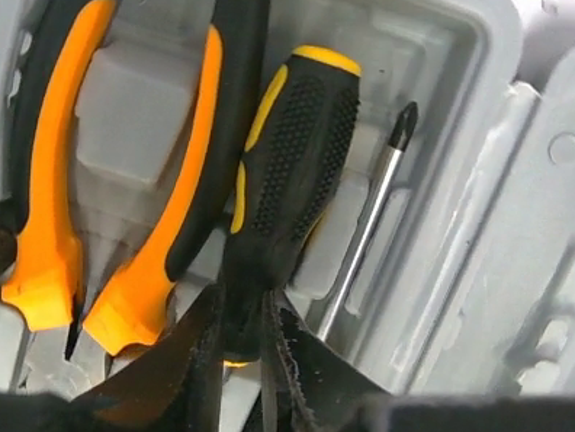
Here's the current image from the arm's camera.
Q: Report the depth value at the surface at column 173, row 18. Roughly is fine. Use a full sentence.
A: From the look of it, the surface at column 173, row 18 is 154 millimeters from the camera.
Q: How far does the surface at column 401, row 35 lie from the point of view of this shot? Roughly is fine. Use a full sentence.
A: From the lens, the surface at column 401, row 35 is about 155 millimeters away.
Q: Between the surface at column 260, row 122 and the surface at column 233, row 336, how far is it? Roughly is fine. Use a full sentence.
A: The actual distance between the surface at column 233, row 336 and the surface at column 260, row 122 is close to 54 millimeters.
Q: So how far is the surface at column 401, row 35 from the surface at column 156, row 360? Roughly is fine. Use a full sentence.
A: Going straight from the surface at column 401, row 35 to the surface at column 156, row 360 covers 108 millimeters.
Q: So how far away from us is the surface at column 260, row 122 in this picture? Roughly is fine. Use a full sentence.
A: From the look of it, the surface at column 260, row 122 is 137 millimeters from the camera.
Q: What is the distance between the camera and the surface at column 156, row 360? Roughly is fine. Use a full sentence.
A: Along the camera's viewing axis, the surface at column 156, row 360 is 93 millimeters out.
